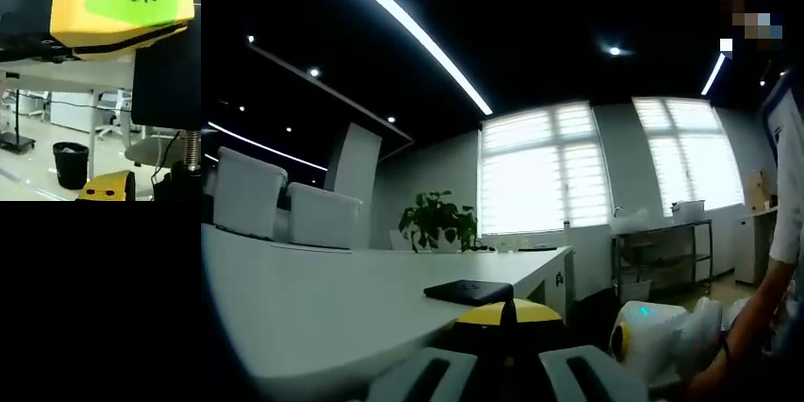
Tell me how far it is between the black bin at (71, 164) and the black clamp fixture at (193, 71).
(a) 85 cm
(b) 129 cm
(b) 129 cm
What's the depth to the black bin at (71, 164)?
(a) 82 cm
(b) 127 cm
(b) 127 cm
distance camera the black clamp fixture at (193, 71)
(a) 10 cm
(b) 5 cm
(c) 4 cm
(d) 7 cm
(d) 7 cm
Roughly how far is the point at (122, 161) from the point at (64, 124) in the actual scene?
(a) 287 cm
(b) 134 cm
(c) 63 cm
(b) 134 cm
